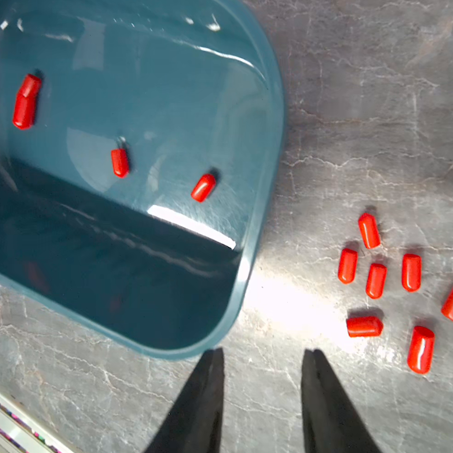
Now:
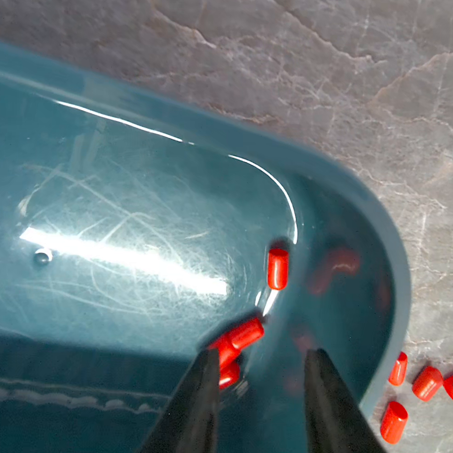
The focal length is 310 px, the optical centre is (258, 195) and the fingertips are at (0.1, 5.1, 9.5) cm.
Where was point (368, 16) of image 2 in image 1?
out of view
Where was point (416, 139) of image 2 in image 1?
[389, 23]
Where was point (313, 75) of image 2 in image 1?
out of view
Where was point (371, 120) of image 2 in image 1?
[341, 15]
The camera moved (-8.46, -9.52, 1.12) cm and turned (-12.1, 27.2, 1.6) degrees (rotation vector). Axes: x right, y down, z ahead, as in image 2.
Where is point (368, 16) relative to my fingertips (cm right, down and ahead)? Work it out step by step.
In image 1: out of view, so can't triangulate
Depth by eye: about 12.3 cm
Right of the camera: about 4.3 cm
Down from the camera: about -6.6 cm
From the fingertips = (right, down, depth) - fingertips = (4.3, -6.6, 12.3) - (0.1, 5.1, 9.5) = (4.2, -11.7, 2.8) cm
Would the fingertips close on that exact spot? no
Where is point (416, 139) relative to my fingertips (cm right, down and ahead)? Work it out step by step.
In image 1: (389, 23)
Lens distortion: small
With the camera's turn undone = (389, 23) rotated by (12.1, -27.2, -1.6) degrees = (236, -58)
Disparity in y = -58 - 139 = -197 px
Pixels from centre = -58 - 195 = -253 px
Depth = (focal length * move down - pixels from centre * move ahead) / disparity = (310 * (-9.52) - (-253) * 1.12) / (-197) = (-2951.2 - (-283.36)) / (-197) = -2667.84 / (-197) = 13.5 cm
Right of the camera: about 6.8 cm
Down from the camera: about -2.3 cm
From the fingertips = (right, down, depth) - fingertips = (6.8, -2.3, 13.5) - (0.1, 5.1, 9.5) = (6.7, -7.4, 4.0) cm
Would the fingertips close on that exact spot? no
